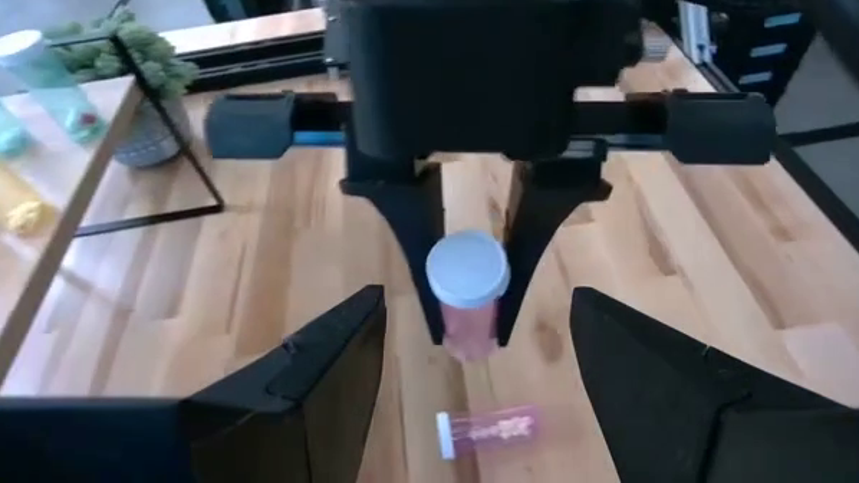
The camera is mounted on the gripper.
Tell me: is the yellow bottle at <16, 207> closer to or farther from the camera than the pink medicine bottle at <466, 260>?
farther

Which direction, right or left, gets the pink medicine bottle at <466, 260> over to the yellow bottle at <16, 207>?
left

